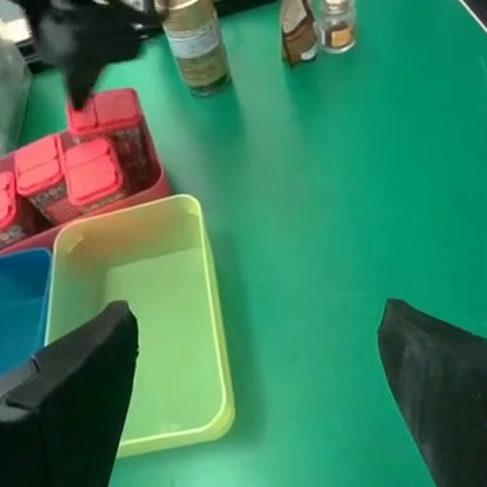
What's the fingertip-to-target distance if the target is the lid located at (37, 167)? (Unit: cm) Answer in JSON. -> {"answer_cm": 35.3}
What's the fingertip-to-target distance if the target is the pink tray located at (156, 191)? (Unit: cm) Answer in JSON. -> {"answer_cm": 29.5}
